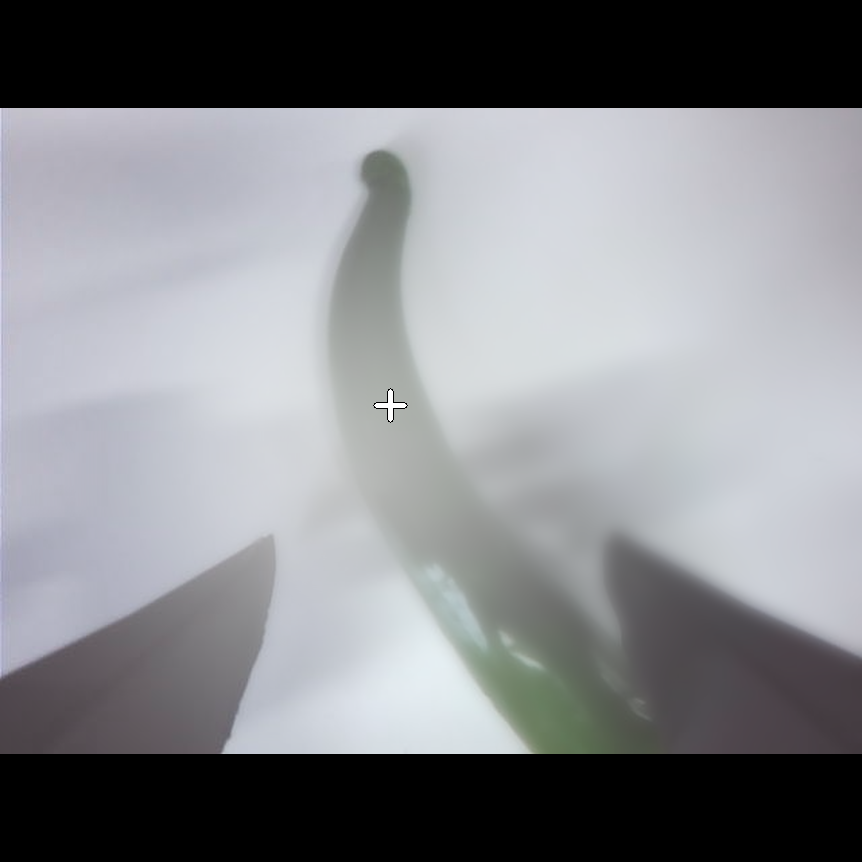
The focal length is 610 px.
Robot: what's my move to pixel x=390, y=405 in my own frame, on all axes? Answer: That's 1.1 cm to the left, 3.1 cm up and 1.1 cm forward.
